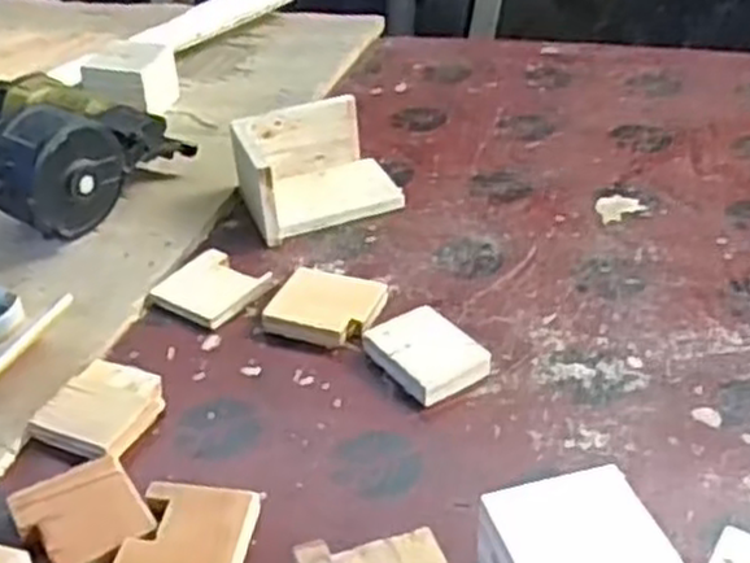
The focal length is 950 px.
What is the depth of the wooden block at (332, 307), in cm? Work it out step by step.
Endpoints: (270, 299), (376, 320)
Actual size ≈ 9.9 cm
Size in pixels = √((376 − 270)² + (320 − 299)²) = 108 px
Distance = focal length × actual size ÷ size in pixels = 950 × 9.9 ÷ 108 = 87.1 cm
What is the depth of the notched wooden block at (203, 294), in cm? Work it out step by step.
Endpoints: (148, 298), (273, 282)
Actual size ≈ 12.2 cm
Size in pixels = √((273 − 148)² + (298 − 282)²) = 126 px
Distance = focal length × actual size ÷ size in pixels = 950 × 12.2 ÷ 126 = 92.0 cm
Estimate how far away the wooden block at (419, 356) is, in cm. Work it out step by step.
Endpoints: (362, 334), (490, 372)
Actual size ≈ 11.3 cm
Size in pixels = √((490 − 362)² + (372 − 334)²) = 134 px
Distance = focal length × actual size ÷ size in pixels = 950 × 11.3 ÷ 134 = 80.1 cm
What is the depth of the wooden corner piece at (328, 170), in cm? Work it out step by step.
Endpoints: (249, 212), (386, 172)
Actual size ≈ 15.5 cm
Size in pixels = √((386 − 249)² + (212 − 172)²) = 143 px
Distance = focal length × actual size ÷ size in pixels = 950 × 15.5 ÷ 143 = 103.0 cm
